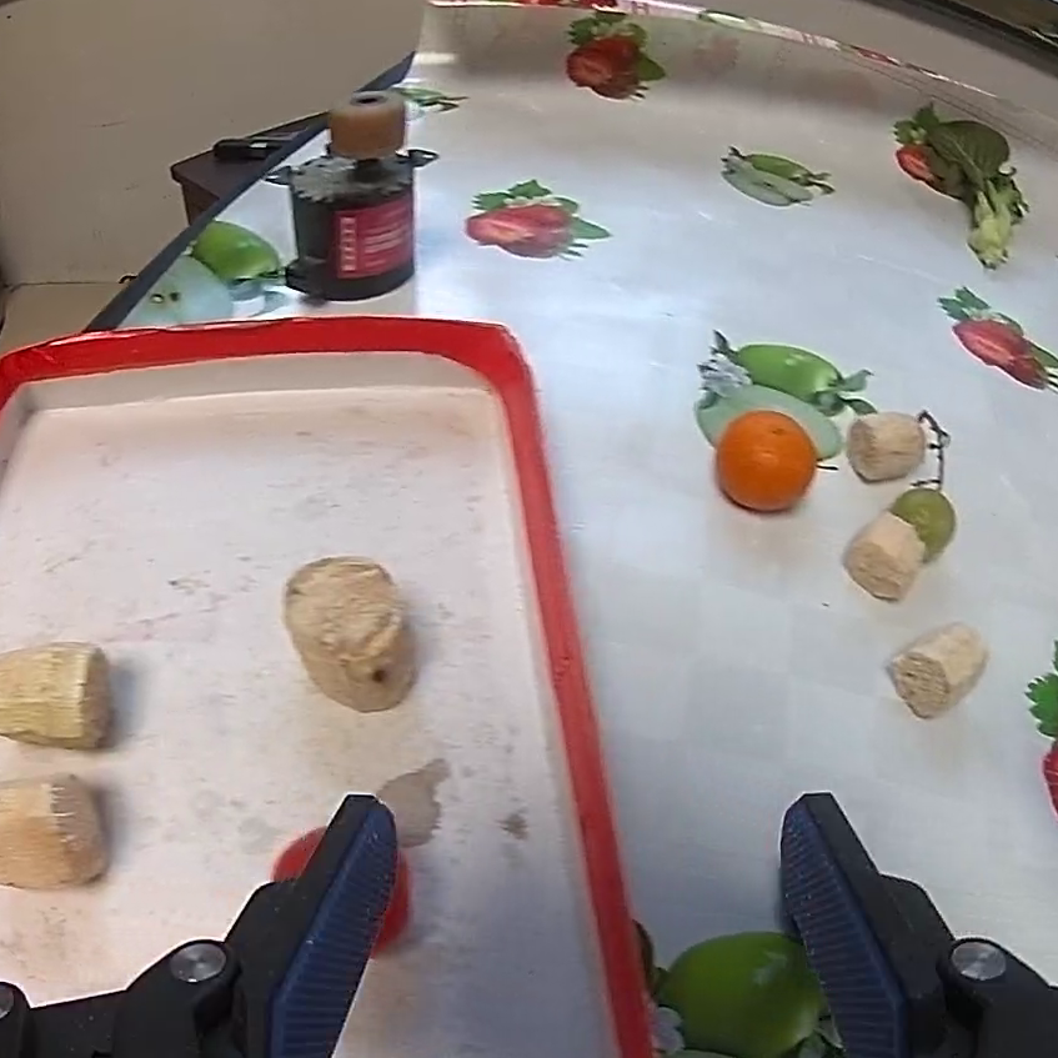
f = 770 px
<question>Would shifting the orange near (767, 459) to the right, in the camera's view, reduce its clearance from the smoother beige cube near (33, 831)?</question>
<answer>No</answer>
<question>Looking from the camera, on which side of the orange near (767, 459) would you find the smoother beige cube near (33, 831), right or left?</question>
<answer>Left</answer>
<question>Assuming identical actual sizes, which would cover more pixels: the orange near (767, 459) or the smoother beige cube near (33, 831)?</question>
<answer>The smoother beige cube</answer>
